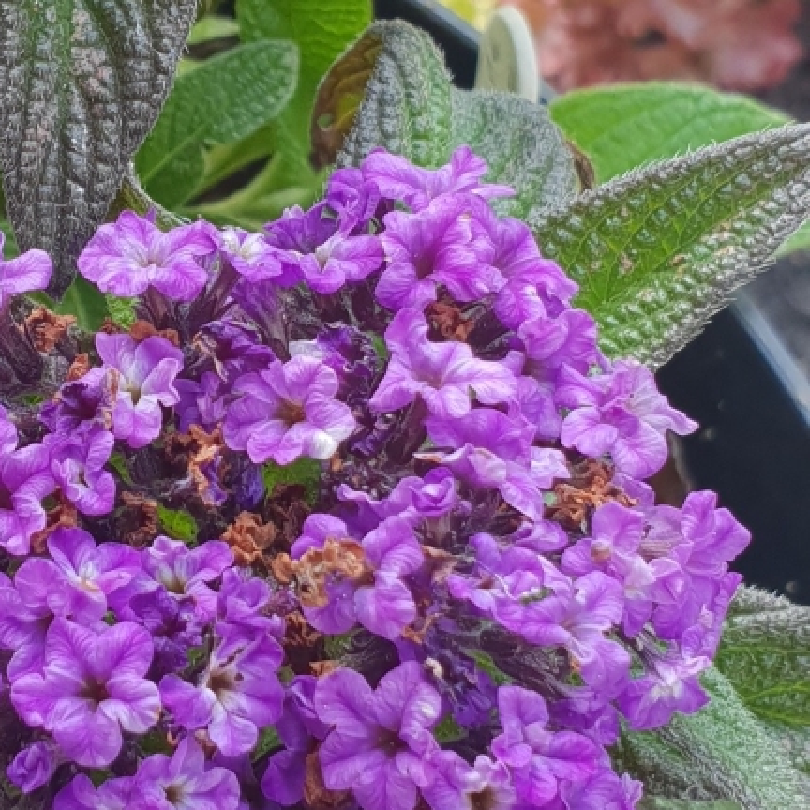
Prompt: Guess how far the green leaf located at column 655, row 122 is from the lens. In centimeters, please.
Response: 19.9 centimeters

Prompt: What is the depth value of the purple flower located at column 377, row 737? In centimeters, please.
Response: 11.1 centimeters

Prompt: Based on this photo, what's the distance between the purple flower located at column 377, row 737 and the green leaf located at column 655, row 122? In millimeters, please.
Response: 111 millimeters

